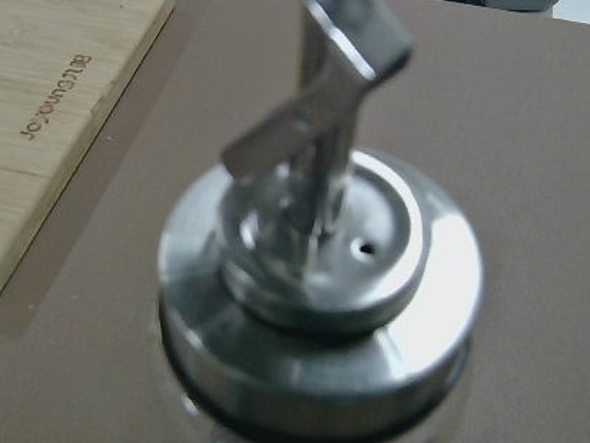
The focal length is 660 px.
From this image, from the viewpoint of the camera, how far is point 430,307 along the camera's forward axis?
141 millimetres

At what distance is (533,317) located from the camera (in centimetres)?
29.1

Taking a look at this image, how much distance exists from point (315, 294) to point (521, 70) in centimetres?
31.2

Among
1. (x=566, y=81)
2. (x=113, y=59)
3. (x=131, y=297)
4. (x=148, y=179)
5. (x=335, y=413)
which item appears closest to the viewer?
(x=335, y=413)

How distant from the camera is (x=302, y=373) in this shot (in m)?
0.134

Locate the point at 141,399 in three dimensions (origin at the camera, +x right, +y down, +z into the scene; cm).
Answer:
(-6.0, 6.9, 26.1)

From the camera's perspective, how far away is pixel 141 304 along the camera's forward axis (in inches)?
11.28

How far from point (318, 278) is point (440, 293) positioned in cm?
2.7

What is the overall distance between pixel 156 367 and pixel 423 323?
0.159 meters

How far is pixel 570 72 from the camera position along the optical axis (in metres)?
0.398

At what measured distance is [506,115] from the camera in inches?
14.66

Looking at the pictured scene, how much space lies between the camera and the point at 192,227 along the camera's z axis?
149 millimetres

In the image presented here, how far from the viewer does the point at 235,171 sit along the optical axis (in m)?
0.111

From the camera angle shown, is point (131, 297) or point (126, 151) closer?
point (131, 297)

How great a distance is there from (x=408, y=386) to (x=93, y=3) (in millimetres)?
346

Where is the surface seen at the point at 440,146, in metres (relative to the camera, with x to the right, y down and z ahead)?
(0.077, -0.040, 0.355)

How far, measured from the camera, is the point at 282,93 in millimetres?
376

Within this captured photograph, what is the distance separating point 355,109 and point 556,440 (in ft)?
0.690

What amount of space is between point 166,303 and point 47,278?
0.170 meters

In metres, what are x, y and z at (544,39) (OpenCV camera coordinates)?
(0.158, -0.115, 0.418)

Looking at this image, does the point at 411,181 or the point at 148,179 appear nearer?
the point at 411,181

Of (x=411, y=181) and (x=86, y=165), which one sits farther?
(x=86, y=165)

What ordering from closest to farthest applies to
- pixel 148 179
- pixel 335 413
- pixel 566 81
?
1. pixel 335 413
2. pixel 148 179
3. pixel 566 81
